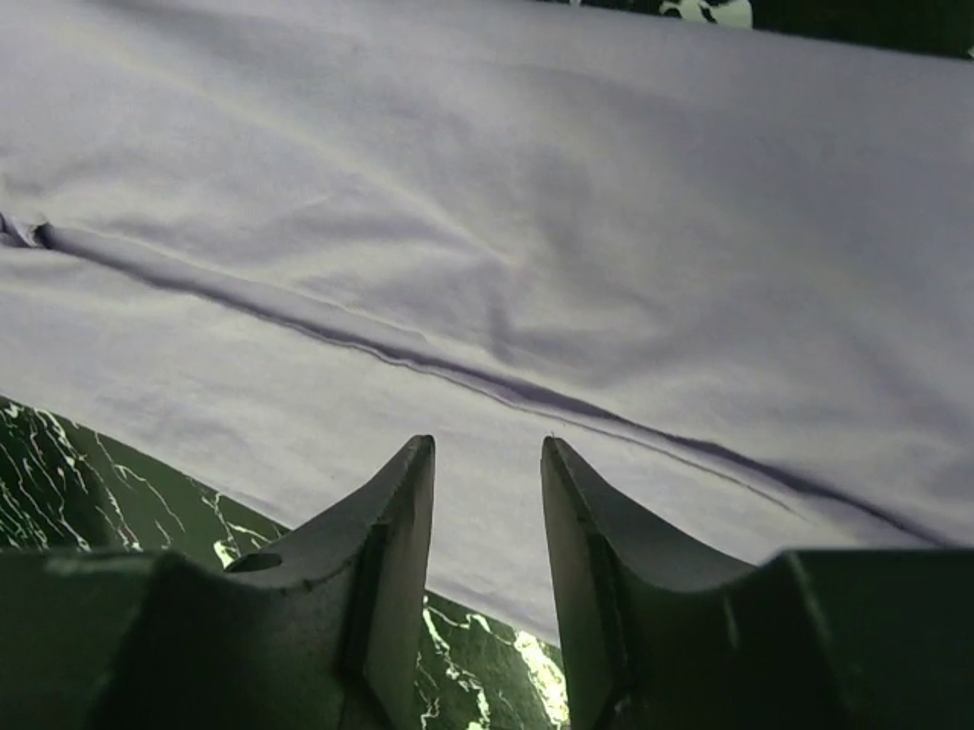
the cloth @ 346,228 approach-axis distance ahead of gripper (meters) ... 0.095
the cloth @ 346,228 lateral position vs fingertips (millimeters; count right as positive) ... -50
